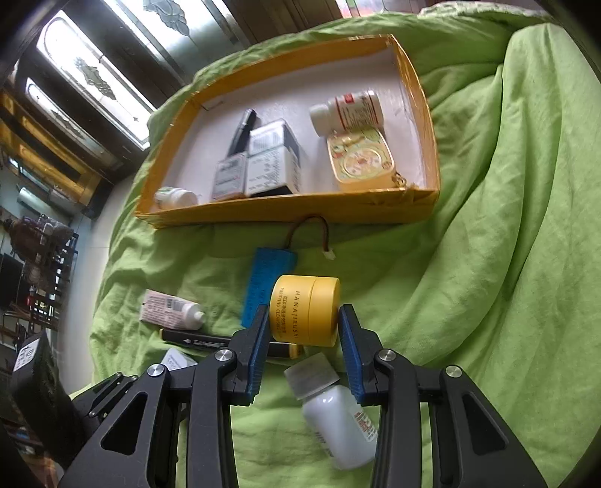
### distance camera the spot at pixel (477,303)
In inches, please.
Around 4.0 in.

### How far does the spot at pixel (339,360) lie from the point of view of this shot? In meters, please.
0.133 m or so.

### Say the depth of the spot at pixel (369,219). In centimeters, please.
It's roughly 15.1 cm from the lens.

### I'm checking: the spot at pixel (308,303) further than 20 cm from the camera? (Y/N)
N

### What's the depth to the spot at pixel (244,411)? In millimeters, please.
It's about 142 mm away.

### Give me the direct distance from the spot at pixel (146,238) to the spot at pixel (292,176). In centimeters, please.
Approximately 21.8 cm.

